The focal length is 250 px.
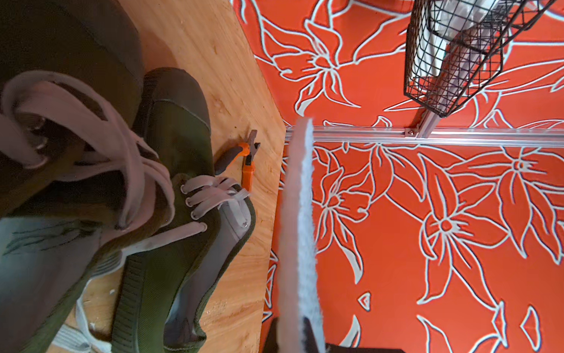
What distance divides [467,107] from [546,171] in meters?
0.28

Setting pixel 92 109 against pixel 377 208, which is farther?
pixel 377 208

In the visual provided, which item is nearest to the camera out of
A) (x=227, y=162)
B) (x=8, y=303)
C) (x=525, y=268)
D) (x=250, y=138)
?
(x=8, y=303)

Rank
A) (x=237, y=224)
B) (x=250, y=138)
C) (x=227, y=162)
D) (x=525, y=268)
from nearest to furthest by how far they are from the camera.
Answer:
(x=237, y=224), (x=227, y=162), (x=250, y=138), (x=525, y=268)

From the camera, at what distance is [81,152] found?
11.3 centimetres

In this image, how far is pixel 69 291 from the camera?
117 mm

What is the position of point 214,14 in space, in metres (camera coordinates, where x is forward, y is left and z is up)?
(0.363, 0.093, 0.209)

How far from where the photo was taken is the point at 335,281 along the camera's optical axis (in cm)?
67.7

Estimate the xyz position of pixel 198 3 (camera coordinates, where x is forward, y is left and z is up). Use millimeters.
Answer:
(326, 103, 200)

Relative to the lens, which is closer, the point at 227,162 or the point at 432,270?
the point at 227,162

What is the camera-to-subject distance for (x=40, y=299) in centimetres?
13.8

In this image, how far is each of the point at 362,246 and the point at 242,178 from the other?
0.41m

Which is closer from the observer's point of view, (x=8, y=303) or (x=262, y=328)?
(x=8, y=303)

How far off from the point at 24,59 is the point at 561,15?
2.045 ft

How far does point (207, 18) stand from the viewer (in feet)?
1.14

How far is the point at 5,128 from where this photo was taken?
99 mm

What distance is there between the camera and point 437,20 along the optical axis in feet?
0.85

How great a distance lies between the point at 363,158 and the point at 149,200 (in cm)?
70.5

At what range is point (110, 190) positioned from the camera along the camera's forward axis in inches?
4.78

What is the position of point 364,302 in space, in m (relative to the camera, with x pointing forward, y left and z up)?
(0.644, -0.216, -0.309)

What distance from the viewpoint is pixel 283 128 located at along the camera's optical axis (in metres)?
0.74

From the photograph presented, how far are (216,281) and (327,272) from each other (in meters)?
0.49

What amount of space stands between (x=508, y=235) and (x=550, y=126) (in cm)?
28.2
